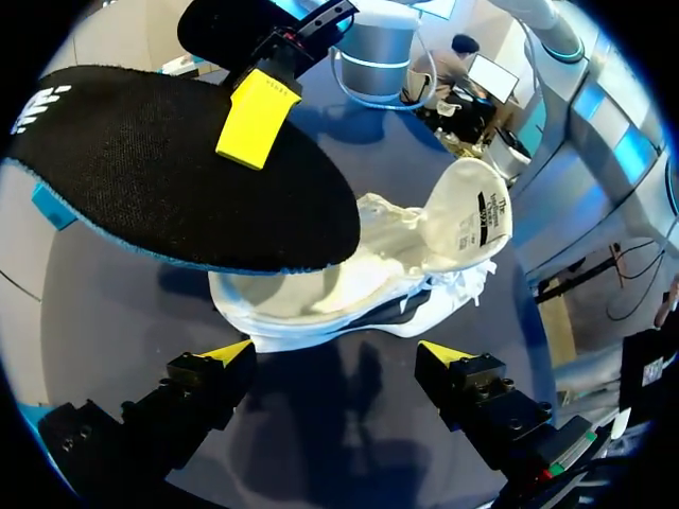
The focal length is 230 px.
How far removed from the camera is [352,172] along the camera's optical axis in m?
0.324

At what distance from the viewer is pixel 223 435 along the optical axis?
153 millimetres

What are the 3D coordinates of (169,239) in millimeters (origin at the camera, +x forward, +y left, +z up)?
(47, 44, 5)

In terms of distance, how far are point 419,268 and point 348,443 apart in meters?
0.185

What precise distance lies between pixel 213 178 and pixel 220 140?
17 mm

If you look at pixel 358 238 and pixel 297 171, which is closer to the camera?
pixel 297 171

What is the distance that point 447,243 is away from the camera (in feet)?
0.526

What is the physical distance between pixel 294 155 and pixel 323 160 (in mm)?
21

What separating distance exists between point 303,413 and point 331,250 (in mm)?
176

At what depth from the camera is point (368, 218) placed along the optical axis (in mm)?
159

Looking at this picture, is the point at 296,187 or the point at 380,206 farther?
the point at 380,206

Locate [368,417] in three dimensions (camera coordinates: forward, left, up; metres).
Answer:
(0.184, -0.031, -0.159)

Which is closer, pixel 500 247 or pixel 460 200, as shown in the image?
pixel 500 247

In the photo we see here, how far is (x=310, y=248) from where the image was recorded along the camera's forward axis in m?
0.089

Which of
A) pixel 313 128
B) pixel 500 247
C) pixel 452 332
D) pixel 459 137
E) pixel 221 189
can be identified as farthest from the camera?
pixel 459 137

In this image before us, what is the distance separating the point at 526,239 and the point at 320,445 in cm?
70.5

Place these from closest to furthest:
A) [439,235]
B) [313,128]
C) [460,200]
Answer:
[460,200] → [439,235] → [313,128]

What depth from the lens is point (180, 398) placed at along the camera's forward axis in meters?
0.045

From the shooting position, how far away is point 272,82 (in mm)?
66

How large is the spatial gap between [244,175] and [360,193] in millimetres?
250

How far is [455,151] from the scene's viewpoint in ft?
5.841

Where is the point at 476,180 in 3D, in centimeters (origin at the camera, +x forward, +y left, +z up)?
(11.3, -8.6, 4.9)

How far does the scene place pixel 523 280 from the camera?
28.3cm
